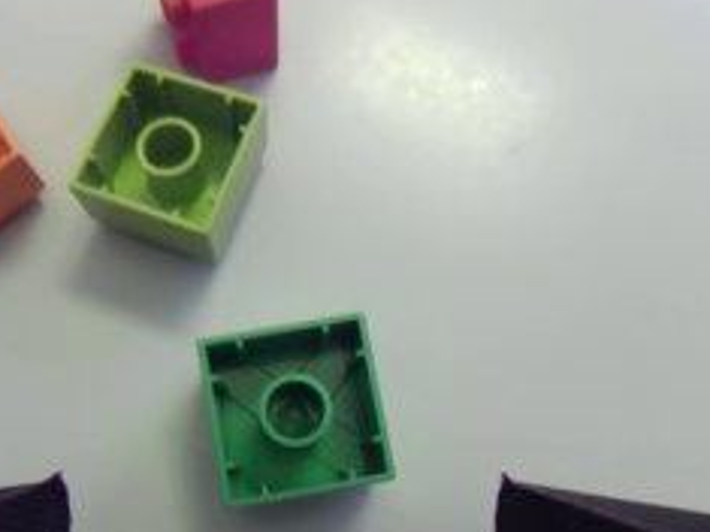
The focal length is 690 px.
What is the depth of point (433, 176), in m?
0.16
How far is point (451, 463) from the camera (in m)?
0.14
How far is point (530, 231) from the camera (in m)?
0.15
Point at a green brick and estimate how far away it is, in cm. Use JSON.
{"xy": [291, 400], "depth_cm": 13.1}
